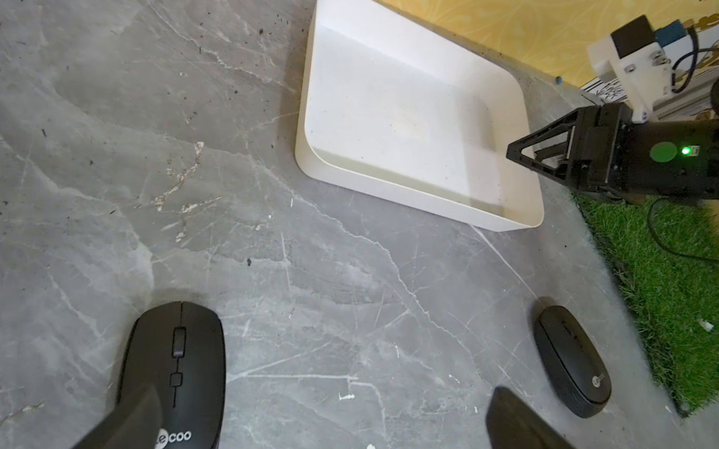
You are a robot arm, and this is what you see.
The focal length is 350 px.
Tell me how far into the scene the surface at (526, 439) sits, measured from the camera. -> 83 millimeters
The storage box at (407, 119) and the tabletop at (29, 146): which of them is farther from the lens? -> The storage box
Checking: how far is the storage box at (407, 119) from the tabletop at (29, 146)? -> 334 millimeters
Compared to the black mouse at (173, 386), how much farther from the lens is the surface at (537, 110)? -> 357 millimeters
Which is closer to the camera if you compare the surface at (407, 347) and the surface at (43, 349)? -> The surface at (43, 349)
